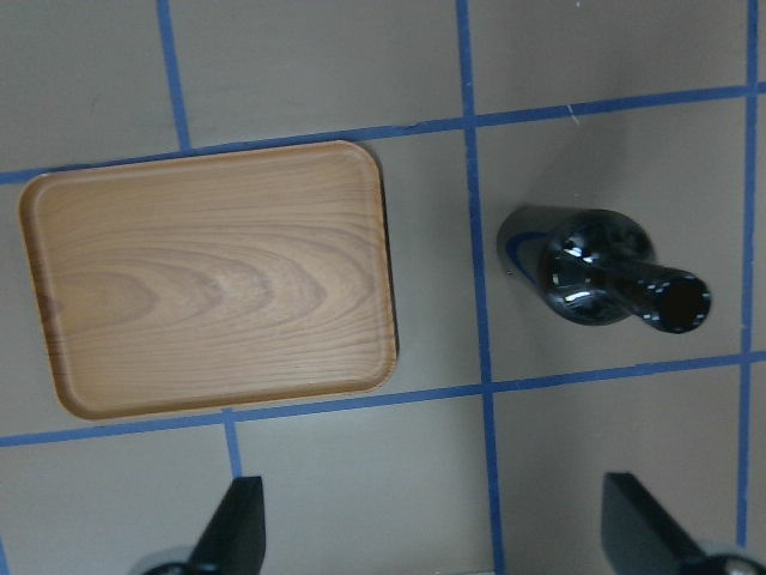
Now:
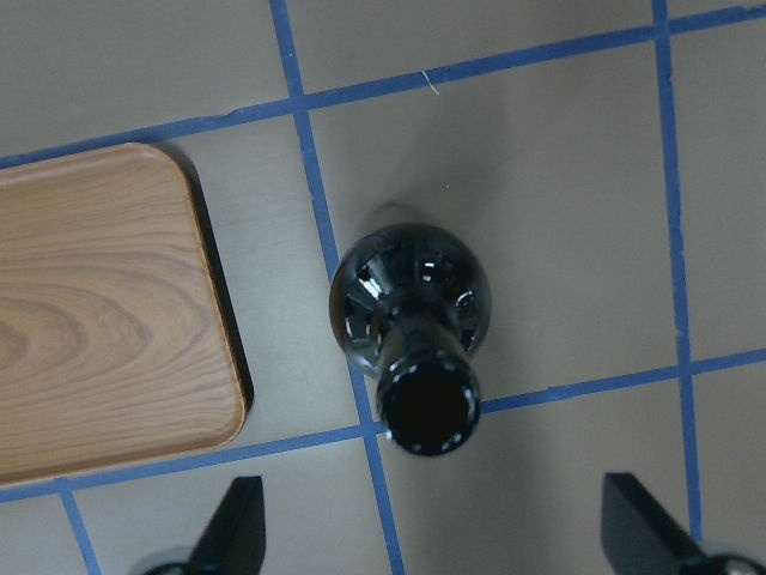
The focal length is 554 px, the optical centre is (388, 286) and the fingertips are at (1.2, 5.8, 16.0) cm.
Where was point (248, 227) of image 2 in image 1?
[415, 215]
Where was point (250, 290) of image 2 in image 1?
[408, 266]
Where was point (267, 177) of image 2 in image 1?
[436, 177]
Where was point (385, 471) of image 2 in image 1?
[496, 426]
